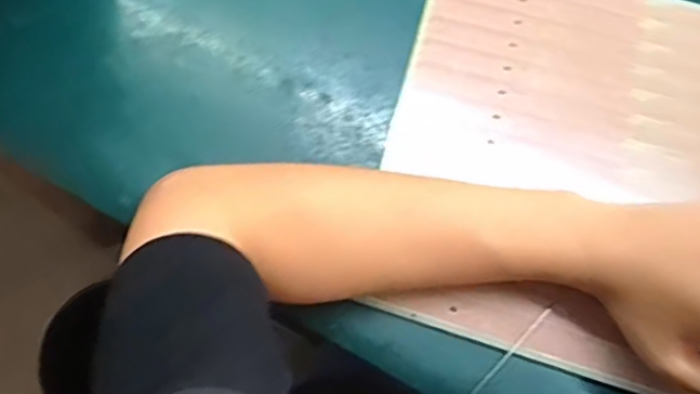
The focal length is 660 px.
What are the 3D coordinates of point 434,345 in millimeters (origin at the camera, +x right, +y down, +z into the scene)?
(44, 80, 378)

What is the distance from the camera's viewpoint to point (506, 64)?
16.87 inches

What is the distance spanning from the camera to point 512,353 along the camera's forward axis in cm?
38.1

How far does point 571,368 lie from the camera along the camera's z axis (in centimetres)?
38.3

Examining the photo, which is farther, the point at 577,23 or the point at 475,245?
the point at 577,23

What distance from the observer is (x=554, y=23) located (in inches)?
17.28

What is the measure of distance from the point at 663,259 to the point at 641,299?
2.3 centimetres

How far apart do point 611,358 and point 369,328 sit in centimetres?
13.0

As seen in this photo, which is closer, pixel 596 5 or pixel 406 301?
pixel 406 301

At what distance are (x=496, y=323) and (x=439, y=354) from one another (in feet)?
0.12

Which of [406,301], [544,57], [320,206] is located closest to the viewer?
[320,206]

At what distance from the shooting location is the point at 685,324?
33.9 cm

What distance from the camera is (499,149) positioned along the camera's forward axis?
1.355ft

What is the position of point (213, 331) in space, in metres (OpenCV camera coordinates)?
(-0.054, 0.053, 0.261)

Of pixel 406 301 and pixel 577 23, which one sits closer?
pixel 406 301

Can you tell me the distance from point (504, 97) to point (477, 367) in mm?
159

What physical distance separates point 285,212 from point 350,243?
0.04 metres

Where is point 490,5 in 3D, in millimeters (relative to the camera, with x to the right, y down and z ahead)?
(90, -126, 442)

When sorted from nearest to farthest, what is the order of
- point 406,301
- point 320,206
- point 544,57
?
1. point 320,206
2. point 406,301
3. point 544,57

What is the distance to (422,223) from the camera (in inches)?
13.65

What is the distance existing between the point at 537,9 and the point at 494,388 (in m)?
0.24

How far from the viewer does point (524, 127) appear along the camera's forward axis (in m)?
0.41

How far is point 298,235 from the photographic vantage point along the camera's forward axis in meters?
0.33
